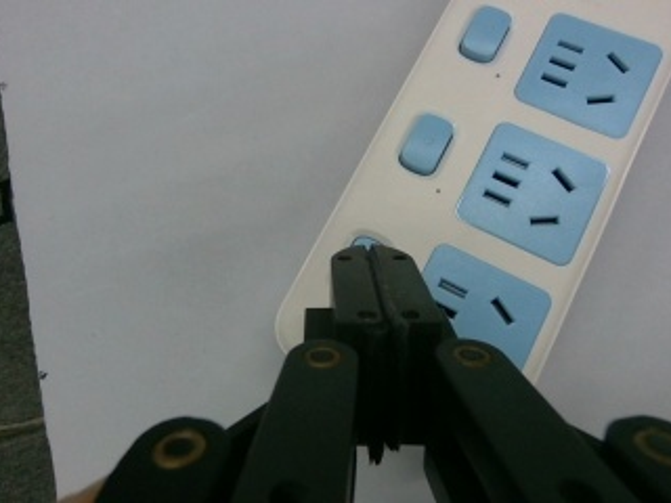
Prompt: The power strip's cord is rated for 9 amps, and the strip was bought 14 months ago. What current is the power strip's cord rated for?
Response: 9 amps

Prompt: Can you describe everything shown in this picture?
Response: A cream power strip with light blue sockets and switches lies at an angle on a pale surface. A black gripper with brass-coloured rings at its joints reaches in from the bottom, with its closed tips over the lower part of the strip. A dark grey textured area shows along the left edge.

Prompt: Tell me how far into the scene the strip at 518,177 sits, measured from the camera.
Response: 5.2 inches

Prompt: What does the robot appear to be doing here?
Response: It seems to be pressing, or about to press, a switch on the power strip with its closed gripper.

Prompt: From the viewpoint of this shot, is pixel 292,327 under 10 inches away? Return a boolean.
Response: true

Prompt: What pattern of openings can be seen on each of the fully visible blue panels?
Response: Each has three parallel slots on one side and two slanted slots on the other.

